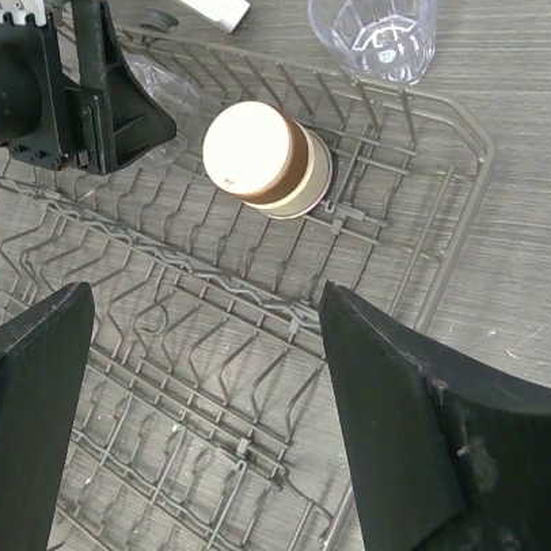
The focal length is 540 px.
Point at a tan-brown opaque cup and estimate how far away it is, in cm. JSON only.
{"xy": [261, 156], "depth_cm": 35.5}
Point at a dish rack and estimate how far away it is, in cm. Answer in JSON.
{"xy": [206, 445], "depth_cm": 43.5}
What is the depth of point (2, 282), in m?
0.569
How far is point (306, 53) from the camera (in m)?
0.456
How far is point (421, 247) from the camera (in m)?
0.388
